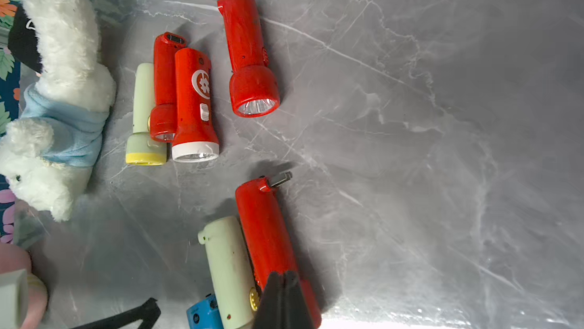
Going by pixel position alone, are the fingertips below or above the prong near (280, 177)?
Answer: below
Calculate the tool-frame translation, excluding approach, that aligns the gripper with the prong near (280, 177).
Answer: 0.3 centimeters right / 5.2 centimeters down
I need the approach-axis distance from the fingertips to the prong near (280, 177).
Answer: 13.7 centimeters
